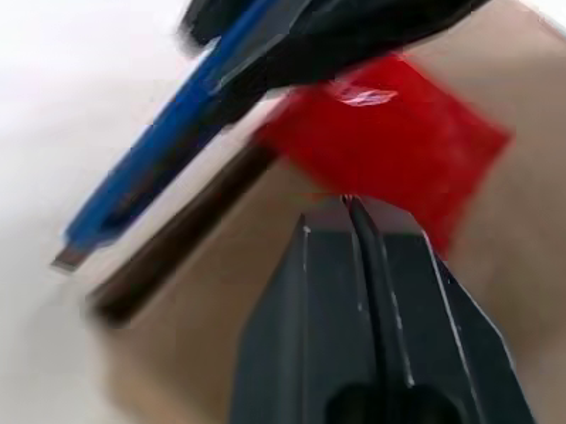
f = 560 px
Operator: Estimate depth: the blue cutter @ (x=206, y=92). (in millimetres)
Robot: 108mm
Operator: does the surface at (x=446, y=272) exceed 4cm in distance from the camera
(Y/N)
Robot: Y
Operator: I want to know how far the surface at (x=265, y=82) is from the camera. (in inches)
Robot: 4.2in
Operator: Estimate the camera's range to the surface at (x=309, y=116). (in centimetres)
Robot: 11.8cm
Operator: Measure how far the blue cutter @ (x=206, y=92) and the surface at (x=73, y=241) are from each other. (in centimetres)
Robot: 4.2cm
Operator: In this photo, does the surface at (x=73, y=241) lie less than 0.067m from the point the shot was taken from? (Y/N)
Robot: N
